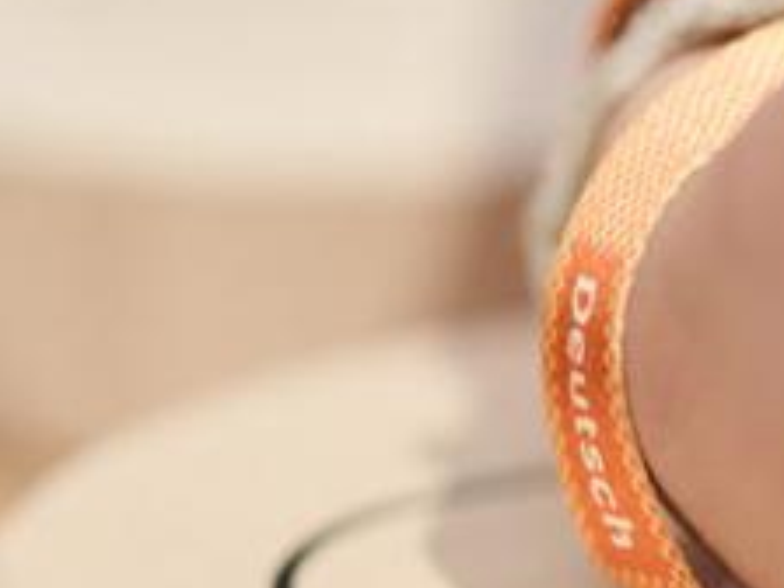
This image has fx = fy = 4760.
Q: Tell me the distance from the viewpoint to the spot at pixel (166, 264).
A: The spot at pixel (166, 264) sits about 59.3cm away.
Q: What's the distance to the orange fabric wristband from the camera position?
A: Approximately 42.6cm.
Q: Report the point-to-point distance between the orange fabric wristband at (607, 295) and the spot at pixel (166, 264).
A: Roughly 17.7cm.
Q: How far off is the spot at pixel (313, 558) from whoever took this picture?
A: About 45.8cm from the camera.
Q: I need to know if the spot at pixel (148, 481) is closer than 20cm to the camera. Return a boolean.
A: False
Q: what depth is the spot at pixel (400, 456) at
A: About 48.3cm from the camera.
